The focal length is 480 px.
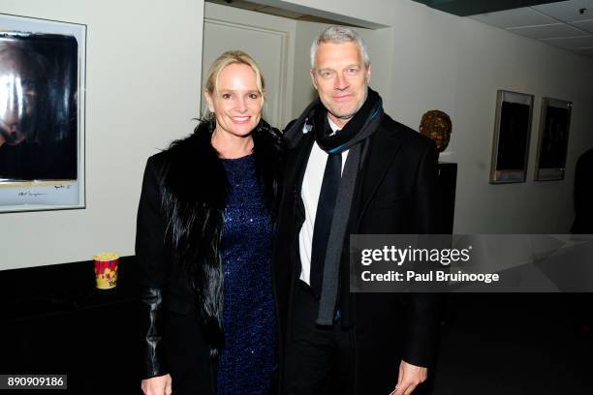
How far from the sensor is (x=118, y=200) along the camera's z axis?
9.16ft

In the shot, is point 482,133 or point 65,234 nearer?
point 65,234

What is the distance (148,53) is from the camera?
2.75 m

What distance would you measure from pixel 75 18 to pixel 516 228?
5.60 meters

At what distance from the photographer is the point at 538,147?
244 inches

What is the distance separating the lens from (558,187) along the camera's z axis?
685 cm

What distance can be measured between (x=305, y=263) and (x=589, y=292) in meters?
3.96

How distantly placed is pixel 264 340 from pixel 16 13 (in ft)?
6.43

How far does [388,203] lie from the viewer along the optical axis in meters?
1.64

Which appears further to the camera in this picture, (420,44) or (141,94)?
(420,44)

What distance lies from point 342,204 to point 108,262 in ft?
4.55

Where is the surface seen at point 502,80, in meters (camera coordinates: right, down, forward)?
(2.36, -1.34, 5.51)

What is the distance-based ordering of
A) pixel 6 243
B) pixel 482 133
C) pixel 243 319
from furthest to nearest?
1. pixel 482 133
2. pixel 6 243
3. pixel 243 319

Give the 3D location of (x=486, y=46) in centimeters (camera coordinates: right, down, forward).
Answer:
(205, -162, 519)

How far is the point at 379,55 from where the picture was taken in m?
4.27

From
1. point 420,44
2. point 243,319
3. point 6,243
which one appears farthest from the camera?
point 420,44

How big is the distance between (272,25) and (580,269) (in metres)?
4.30

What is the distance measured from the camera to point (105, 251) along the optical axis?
2.81 meters

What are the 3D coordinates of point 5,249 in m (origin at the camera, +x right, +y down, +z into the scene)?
(-1.49, 0.26, 2.46)

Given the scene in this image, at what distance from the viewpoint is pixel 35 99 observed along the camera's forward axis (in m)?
2.40

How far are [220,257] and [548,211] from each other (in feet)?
21.1

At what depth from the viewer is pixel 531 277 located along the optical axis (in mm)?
5770

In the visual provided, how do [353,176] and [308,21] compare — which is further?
[308,21]
